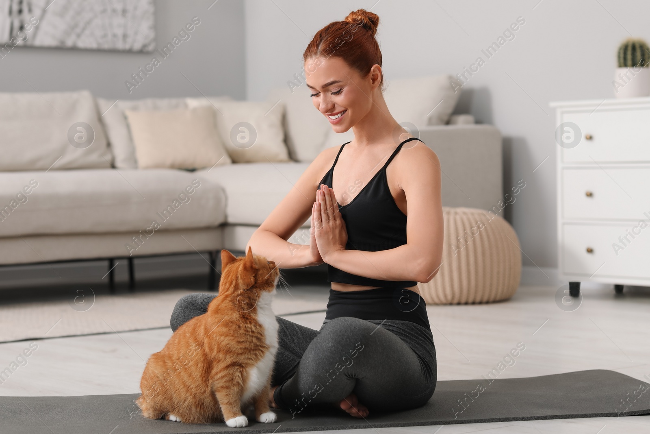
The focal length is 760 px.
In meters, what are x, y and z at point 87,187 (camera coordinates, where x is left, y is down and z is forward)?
(1.05, -0.13, 3.37)

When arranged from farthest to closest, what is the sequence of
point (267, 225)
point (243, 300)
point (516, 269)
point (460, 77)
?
point (460, 77)
point (516, 269)
point (267, 225)
point (243, 300)

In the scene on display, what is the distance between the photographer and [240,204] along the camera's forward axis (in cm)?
364

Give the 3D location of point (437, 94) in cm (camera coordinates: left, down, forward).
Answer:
(-57, -62, 386)

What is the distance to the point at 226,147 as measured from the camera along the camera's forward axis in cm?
436

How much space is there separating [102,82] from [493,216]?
266 cm

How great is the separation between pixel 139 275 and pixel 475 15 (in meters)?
2.42

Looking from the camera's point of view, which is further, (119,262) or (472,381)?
(119,262)

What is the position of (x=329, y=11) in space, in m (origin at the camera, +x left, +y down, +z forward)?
(-0.03, -1.26, 4.69)

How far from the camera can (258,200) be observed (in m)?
3.55

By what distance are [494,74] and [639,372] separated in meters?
2.27

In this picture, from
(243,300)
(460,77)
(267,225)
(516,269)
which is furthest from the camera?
(460,77)

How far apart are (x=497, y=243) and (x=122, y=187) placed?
1678 millimetres

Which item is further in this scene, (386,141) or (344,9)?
(344,9)

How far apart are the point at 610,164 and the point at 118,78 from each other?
9.93 feet

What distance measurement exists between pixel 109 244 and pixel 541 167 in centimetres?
212

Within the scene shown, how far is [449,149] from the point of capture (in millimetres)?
3654

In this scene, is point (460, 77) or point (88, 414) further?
point (460, 77)

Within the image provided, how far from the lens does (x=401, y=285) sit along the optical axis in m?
1.58

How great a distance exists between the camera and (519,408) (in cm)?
165

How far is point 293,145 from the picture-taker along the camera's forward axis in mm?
4418

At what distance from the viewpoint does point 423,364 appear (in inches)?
62.2

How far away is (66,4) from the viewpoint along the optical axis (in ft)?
14.8
